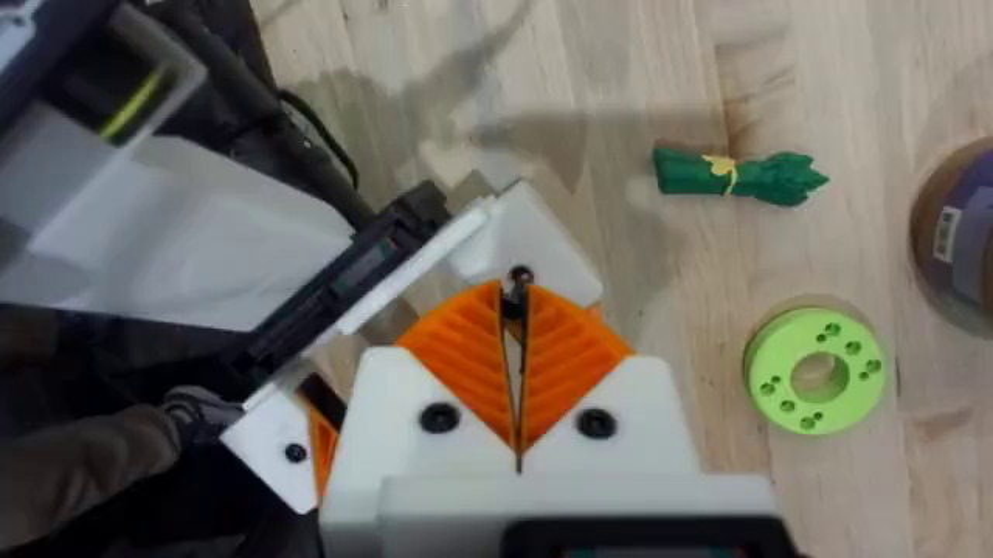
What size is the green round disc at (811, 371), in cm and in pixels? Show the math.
True size ≈ 8.7 cm
Edges: (749, 392), (880, 349)
Apparent size = √((880 - 749)² + (392 - 349)²) = 138 px
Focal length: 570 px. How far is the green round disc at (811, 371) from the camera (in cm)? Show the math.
Distance from the camera = focal length × true size / apparent size = 570 × 8.7 / 138 = 35.9 cm
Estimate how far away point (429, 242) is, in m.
0.203
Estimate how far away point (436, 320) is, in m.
0.164
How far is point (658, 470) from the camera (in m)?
0.111
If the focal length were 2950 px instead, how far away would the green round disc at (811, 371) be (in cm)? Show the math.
Distance from the camera = focal length × true size / apparent size = 2950 × 8.7 / 138 = 186.0 cm
